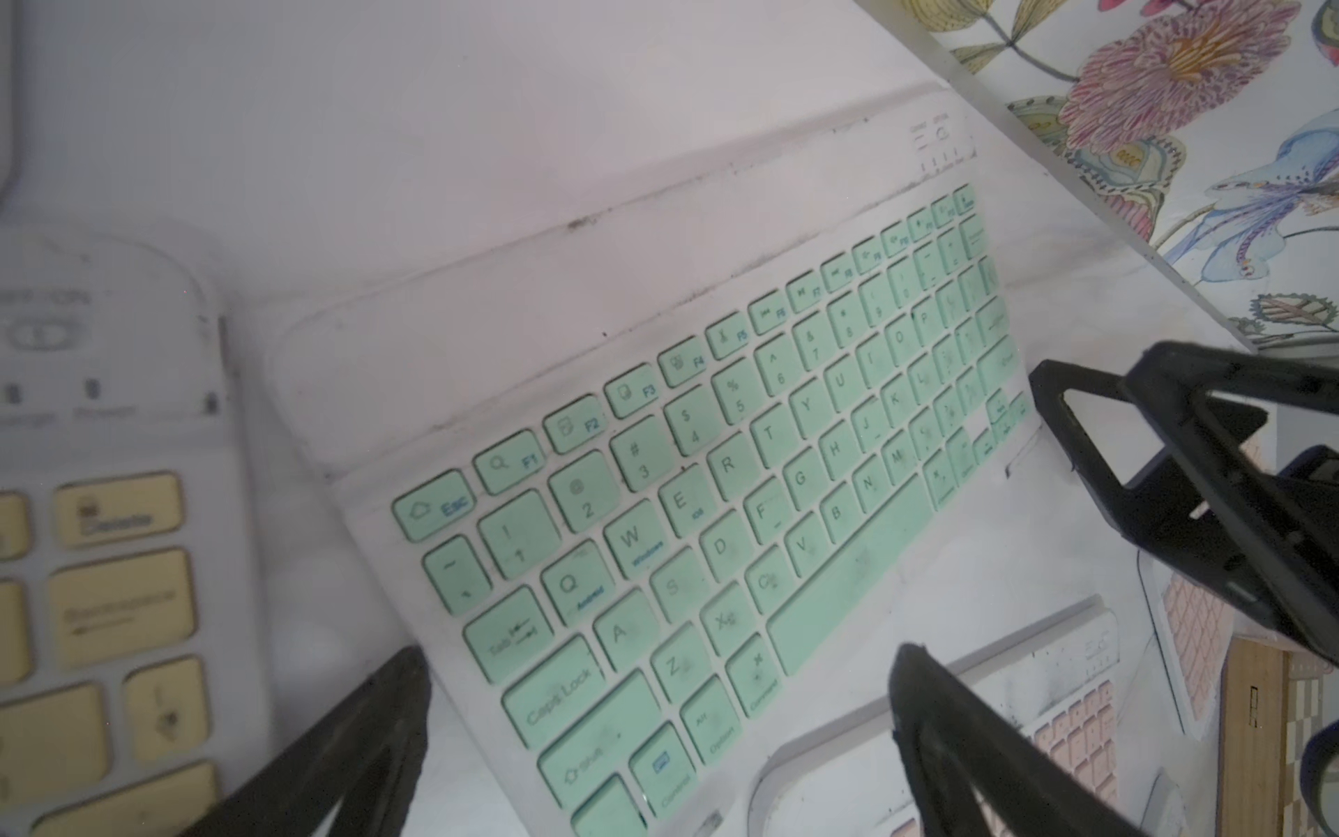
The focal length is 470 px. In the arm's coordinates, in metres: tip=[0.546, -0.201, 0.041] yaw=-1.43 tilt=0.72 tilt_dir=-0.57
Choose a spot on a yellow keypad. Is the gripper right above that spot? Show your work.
Yellow keypad: pixel (114, 510)
Spot straight below the gripper: (619, 633)
Offset right in the picture ≈ -0.088 m
Offset up in the picture ≈ 0.034 m
Picture right, in the arm's axes = (cos(yaw), sin(yaw)) = (cos(-1.43), sin(-1.43)) = (0.140, -0.990)
Picture up, in the arm's axes = (-sin(yaw), cos(yaw)) = (0.990, 0.140)
Move = offset right × picture right + offset up × picture up = -0.088 × (0.140, -0.990) + 0.034 × (0.990, 0.140) = (0.021, 0.092) m
New position = tip + move = (0.546, -0.201) + (0.021, 0.092) = (0.567, -0.109) m
Length of the move = √(0.021² + 0.092²) = 0.094 m
Lined up (within 0.02 m)? 0.094 ≥ 0.02, so no
